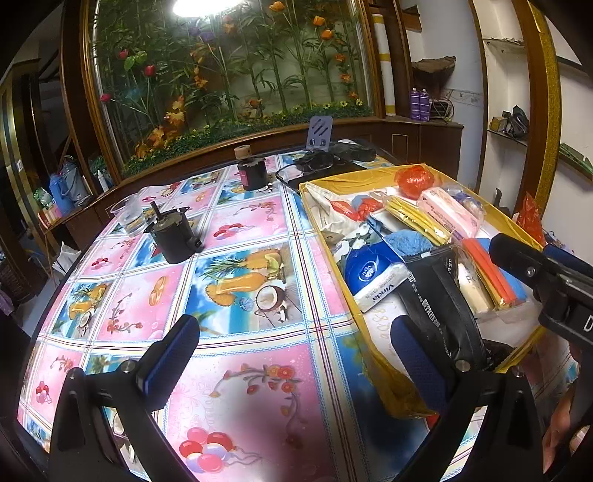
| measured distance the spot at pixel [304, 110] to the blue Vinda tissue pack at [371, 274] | 135.9 centimeters |
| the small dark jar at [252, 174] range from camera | 43.8 centimeters |
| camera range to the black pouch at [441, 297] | 13.9 centimeters |
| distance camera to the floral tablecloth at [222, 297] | 23.6 centimeters |
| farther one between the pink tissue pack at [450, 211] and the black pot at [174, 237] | the black pot |
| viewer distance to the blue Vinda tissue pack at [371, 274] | 17.7 centimeters |
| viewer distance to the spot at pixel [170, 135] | 113.4 centimeters |
